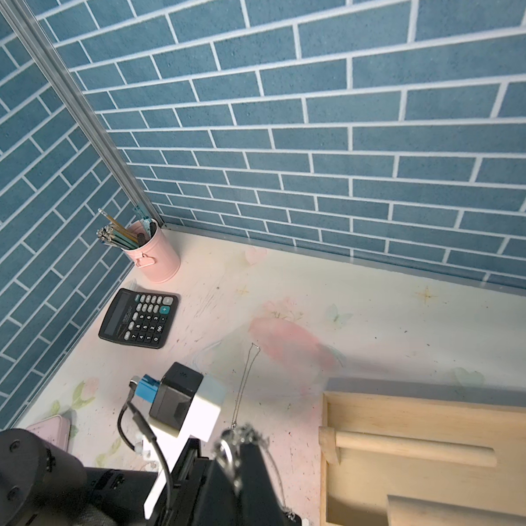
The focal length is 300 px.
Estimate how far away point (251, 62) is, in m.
0.412
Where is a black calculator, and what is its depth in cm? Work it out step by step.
Position in the image: (137, 320)
Opposite edges: (133, 345), (143, 292)
Apparent size = √((143 − 133)² + (345 − 292)²) = 54 px
Real size ≈ 11.5 cm
Distance = focal length × real size ÷ apparent size = 300 × 11.5 ÷ 54 = 63.9 cm
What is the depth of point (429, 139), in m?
0.380
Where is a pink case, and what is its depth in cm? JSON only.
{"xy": [53, 428], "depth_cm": 54.8}
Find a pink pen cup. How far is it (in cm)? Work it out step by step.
Position in the image: (155, 258)
Opposite edges: (139, 269), (172, 247)
Apparent size = √((172 − 139)² + (269 − 247)²) = 40 px
Real size ≈ 8.7 cm
Distance = focal length × real size ÷ apparent size = 300 × 8.7 ÷ 40 = 65.2 cm
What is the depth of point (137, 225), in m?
0.685
